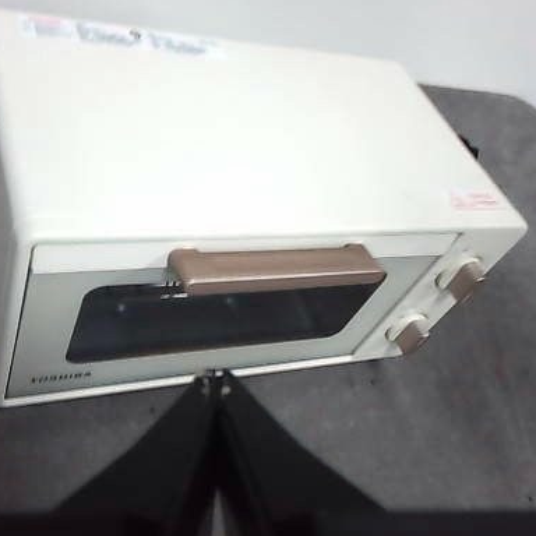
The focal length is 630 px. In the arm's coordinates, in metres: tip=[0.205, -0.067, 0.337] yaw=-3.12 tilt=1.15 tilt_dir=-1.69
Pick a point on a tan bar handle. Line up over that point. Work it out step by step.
Tan bar handle: pixel (349, 265)
Spot straight below the gripper: below the picture
Gap right in the picture ≈ 0.126 m
Gap up in the picture ≈ 0.200 m
Picture right, in the arm's axes = (cos(yaw), sin(yaw)) = (cos(-3.12), sin(-3.12)) = (-1.000, -0.022)
Picture up, in the arm's axes = (-sin(yaw), cos(yaw)) = (0.022, -1.000)
Move = gap right × picture right + gap up × picture up = 0.126 × (-1.000, -0.022) + 0.200 × (0.022, -1.000) = (-0.122, -0.203) m
New position = tip + move = (0.205, -0.067) + (-0.122, -0.203) = (0.083, -0.270) m
Distance to move = √((-0.122)² + (-0.203)²) = 0.237 m
Lined up to begin with (within 0.02 m)? 0.237 ≥ 0.02, so no
